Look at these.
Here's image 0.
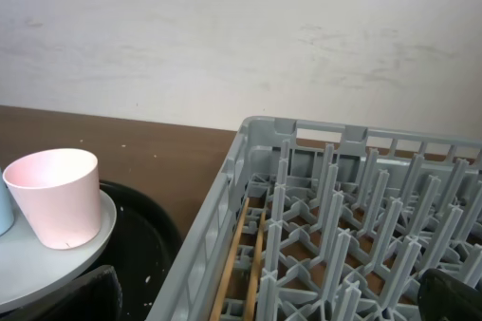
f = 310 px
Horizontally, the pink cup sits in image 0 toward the left.
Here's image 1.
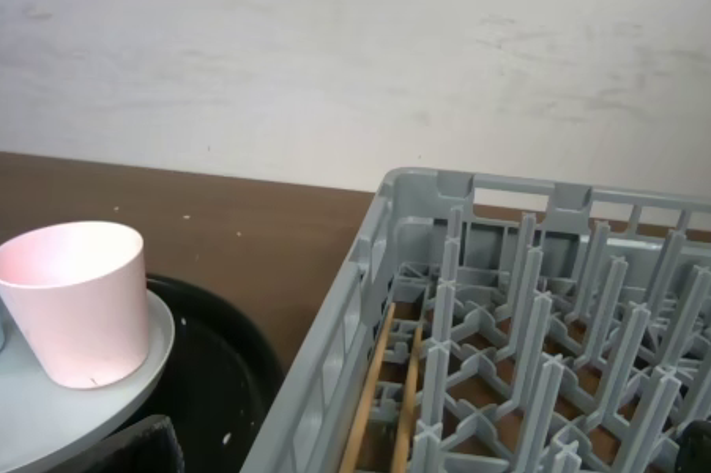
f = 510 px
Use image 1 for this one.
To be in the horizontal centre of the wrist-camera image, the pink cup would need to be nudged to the right.
